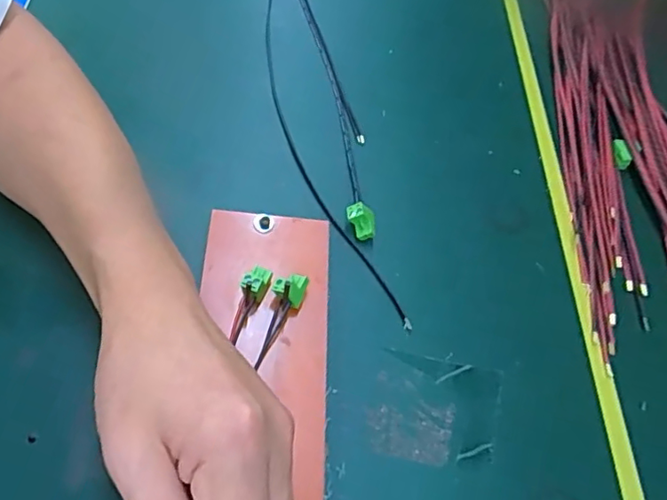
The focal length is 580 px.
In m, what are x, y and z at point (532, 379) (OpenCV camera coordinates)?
(0.103, 0.067, 0.339)

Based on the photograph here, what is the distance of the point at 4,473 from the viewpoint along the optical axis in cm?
27.0

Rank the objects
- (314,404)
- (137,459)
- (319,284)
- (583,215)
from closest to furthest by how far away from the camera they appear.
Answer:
(137,459) → (314,404) → (319,284) → (583,215)

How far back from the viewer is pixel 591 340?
0.356m

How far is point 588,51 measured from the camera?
44.3cm

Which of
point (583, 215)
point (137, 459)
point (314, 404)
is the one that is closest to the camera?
point (137, 459)

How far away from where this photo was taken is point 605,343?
0.357 meters

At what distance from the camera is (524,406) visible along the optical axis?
33.2 centimetres

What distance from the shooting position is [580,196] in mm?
397

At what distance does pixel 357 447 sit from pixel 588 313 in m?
0.158

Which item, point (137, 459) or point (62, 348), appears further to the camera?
point (62, 348)

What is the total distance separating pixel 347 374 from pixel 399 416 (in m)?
0.032

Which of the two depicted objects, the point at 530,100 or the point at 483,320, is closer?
the point at 483,320

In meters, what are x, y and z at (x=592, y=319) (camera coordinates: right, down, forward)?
(0.144, 0.037, 0.362)

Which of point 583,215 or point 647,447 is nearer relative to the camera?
point 647,447

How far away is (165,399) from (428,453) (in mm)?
149

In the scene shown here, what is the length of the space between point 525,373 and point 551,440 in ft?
0.112

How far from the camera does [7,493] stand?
0.266 m

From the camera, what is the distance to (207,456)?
0.211m

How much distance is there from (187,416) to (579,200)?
0.956ft

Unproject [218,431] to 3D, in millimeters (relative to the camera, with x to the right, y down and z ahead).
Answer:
(-43, 64, 210)

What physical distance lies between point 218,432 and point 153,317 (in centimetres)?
6.2

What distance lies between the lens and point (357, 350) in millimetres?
330
